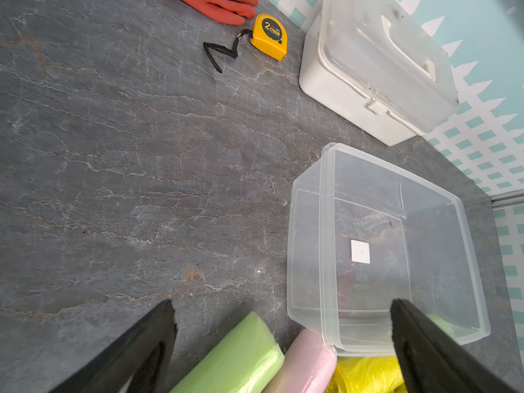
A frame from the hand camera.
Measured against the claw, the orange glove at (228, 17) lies left.
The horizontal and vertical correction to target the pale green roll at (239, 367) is 0.036m left and 0.130m down.
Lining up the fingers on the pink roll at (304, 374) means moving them 0.024m right and 0.160m down.
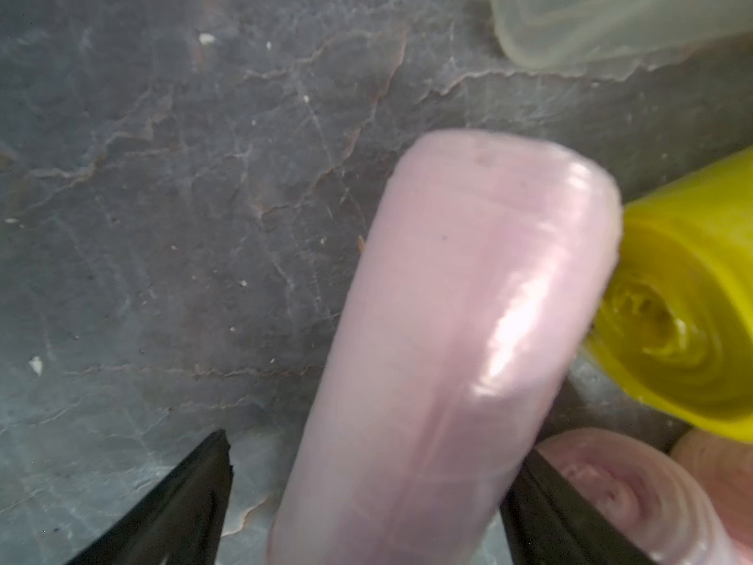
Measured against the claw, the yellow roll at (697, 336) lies right.
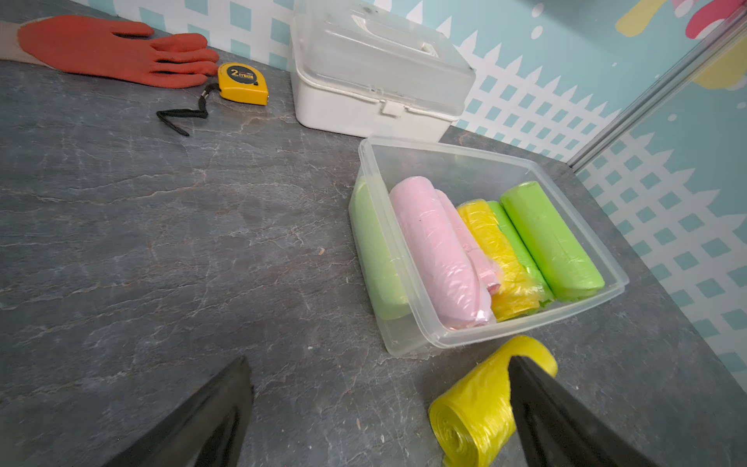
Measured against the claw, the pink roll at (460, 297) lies right.
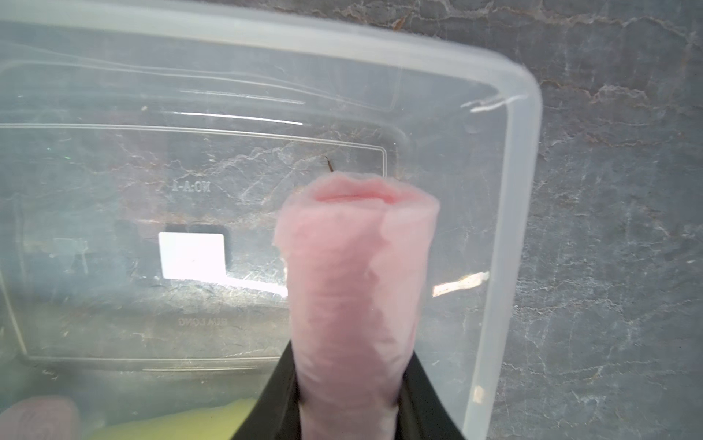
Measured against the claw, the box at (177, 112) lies left.
